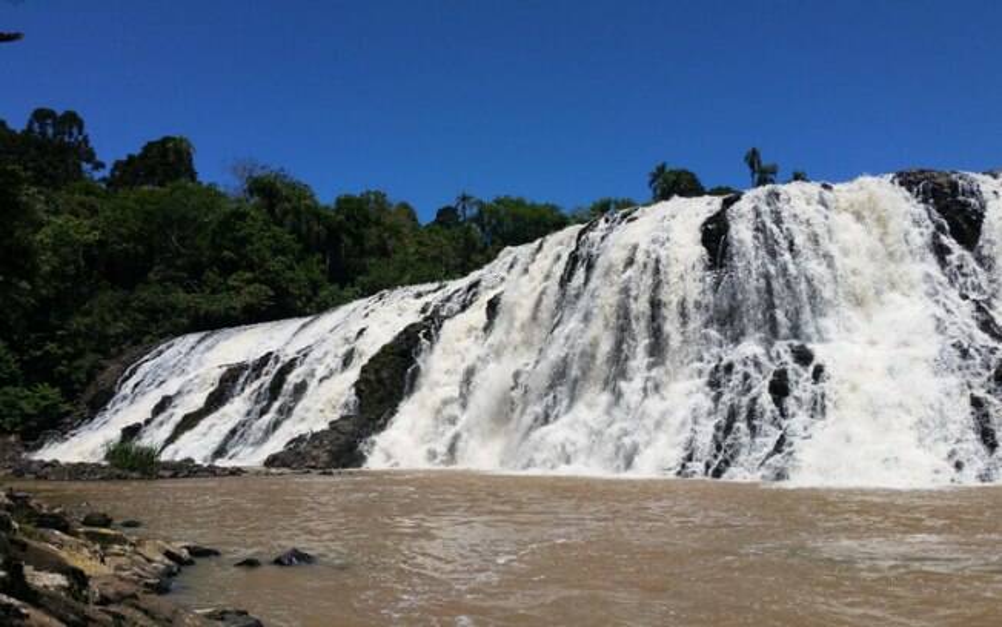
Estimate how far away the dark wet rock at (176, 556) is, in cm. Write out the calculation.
Opposite edges: (165, 548), (192, 564)
Actual size ≈ 32.9 cm
Size in pixels = √((192 - 165)² + (564 - 548)²) = 31 px
Focal length ≈ 910 px
Distance = focal length · actual size / size in pixels = 910 · 32.9 / 31 = 965.8 cm
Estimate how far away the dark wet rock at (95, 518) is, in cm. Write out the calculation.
Opposite edges: (81, 518), (114, 520)
Actual size ≈ 37.4 cm
Size in pixels = √((114 - 81)² + (520 - 518)²) = 33 px
Distance = focal length · actual size / size in pixels = 910 · 37.4 / 33 = 1031.3 cm
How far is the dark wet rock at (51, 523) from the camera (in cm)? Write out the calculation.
Opposite edges: (35, 517), (71, 525)
Actual size ≈ 35.0 cm
Size in pixels = √((71 - 35)² + (525 - 517)²) = 37 px
Distance = focal length · actual size / size in pixels = 910 · 35.0 / 37 = 860.8 cm
